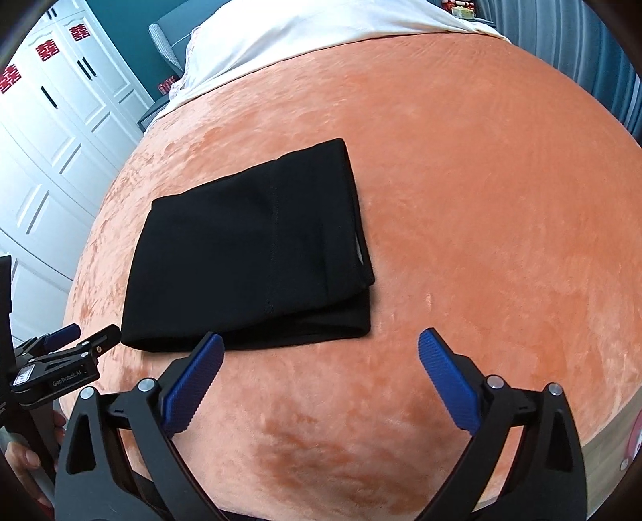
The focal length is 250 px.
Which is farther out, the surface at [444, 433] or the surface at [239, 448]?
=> The surface at [239, 448].
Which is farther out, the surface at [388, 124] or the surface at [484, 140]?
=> The surface at [388, 124].
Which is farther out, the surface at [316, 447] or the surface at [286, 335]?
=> The surface at [286, 335].
